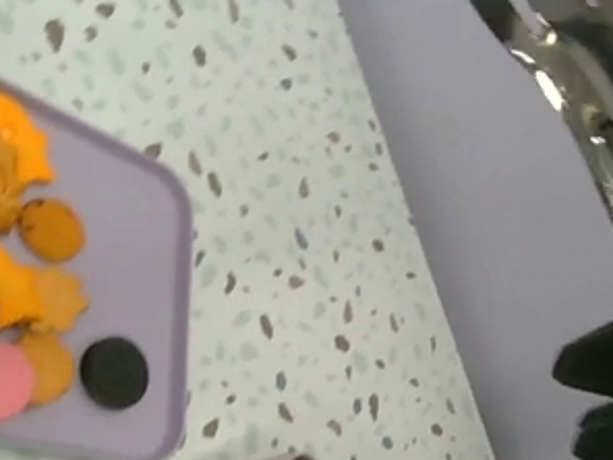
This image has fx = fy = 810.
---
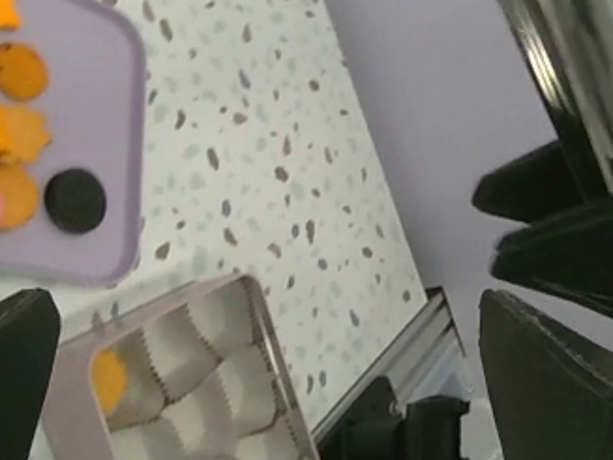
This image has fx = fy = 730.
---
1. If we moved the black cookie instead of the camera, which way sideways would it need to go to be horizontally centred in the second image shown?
Right
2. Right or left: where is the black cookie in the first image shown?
Left
